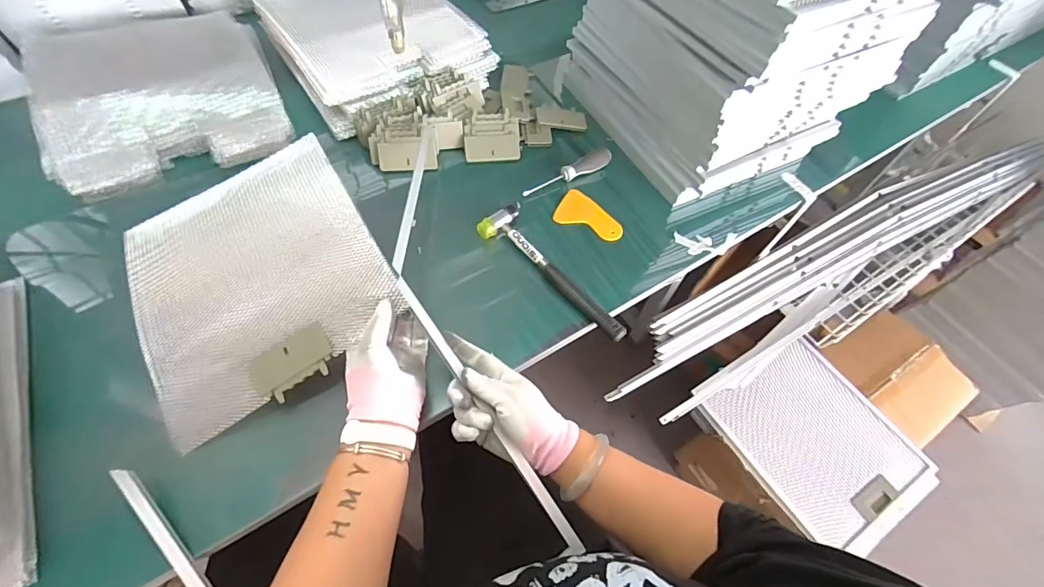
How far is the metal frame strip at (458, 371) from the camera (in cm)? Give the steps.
Endpoints: (398, 279), (579, 552)
Real span ≈ 33.5 cm
Span in the image = sqrt((579 - 398)^2 + (552 - 279)^2) = 328 px
Focal length ≈ 450 px
Depth = focal length * real span / span in the image = 450 * 33.5 / 328 = 46.0 cm
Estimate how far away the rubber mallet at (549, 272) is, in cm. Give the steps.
Endpoints: (492, 213), (619, 340)
Real span ≈ 23.7 cm
Span in the image = sqrt((619 - 492)^2 + (340 - 213)^2) = 180 px
Depth = focal length * real span / span in the image = 450 * 23.7 / 180 = 59.2 cm
